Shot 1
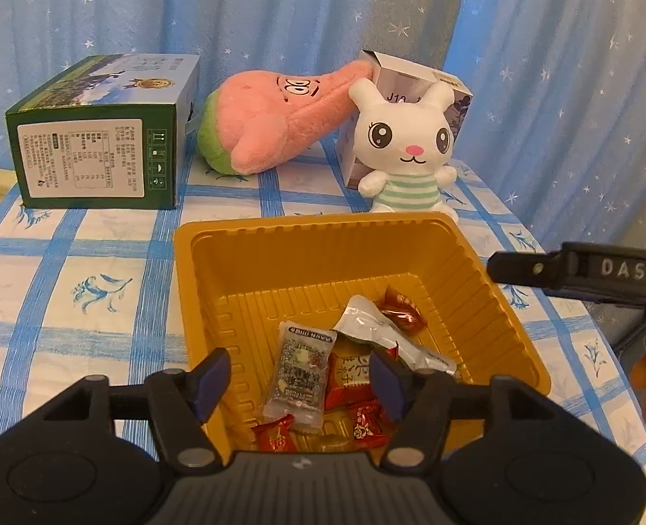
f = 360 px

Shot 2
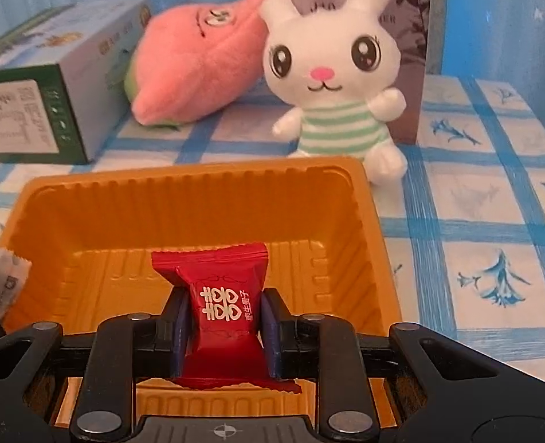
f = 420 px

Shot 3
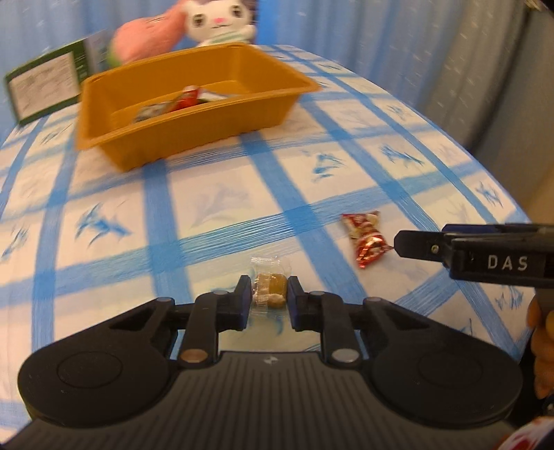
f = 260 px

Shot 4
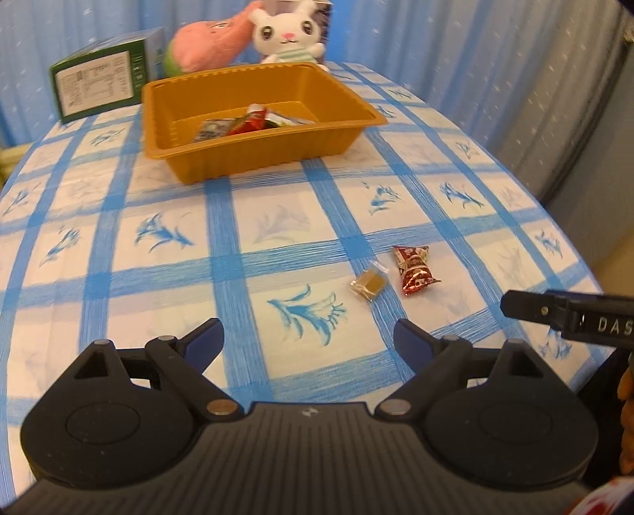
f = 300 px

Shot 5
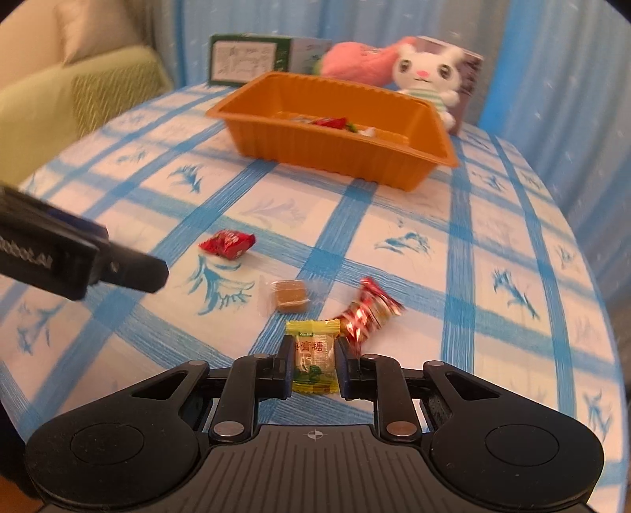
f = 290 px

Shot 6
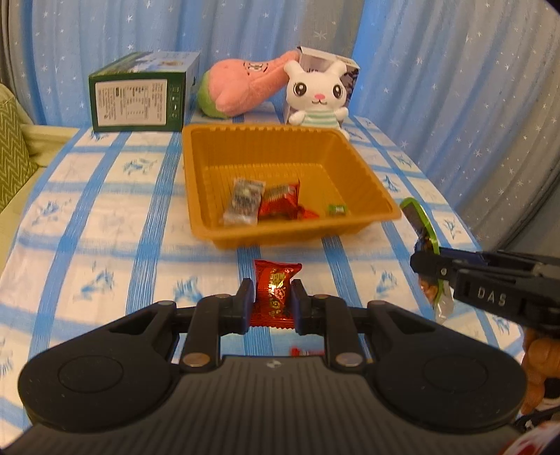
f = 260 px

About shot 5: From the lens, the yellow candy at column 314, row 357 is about 132 millimetres away.
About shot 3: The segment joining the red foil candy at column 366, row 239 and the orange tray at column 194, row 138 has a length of 199 millimetres.
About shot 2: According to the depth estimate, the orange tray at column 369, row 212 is 276 millimetres from the camera.
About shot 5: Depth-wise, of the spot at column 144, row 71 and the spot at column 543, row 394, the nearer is the spot at column 543, row 394.
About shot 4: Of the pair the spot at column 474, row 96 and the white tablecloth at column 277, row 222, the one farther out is the spot at column 474, row 96.
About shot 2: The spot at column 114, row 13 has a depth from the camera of 485 millimetres.
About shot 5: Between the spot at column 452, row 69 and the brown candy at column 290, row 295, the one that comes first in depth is the brown candy at column 290, row 295.
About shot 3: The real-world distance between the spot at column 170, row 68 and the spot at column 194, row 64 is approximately 40 millimetres.
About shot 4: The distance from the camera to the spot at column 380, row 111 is 481 millimetres.
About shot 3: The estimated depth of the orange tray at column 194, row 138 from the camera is 260 millimetres.
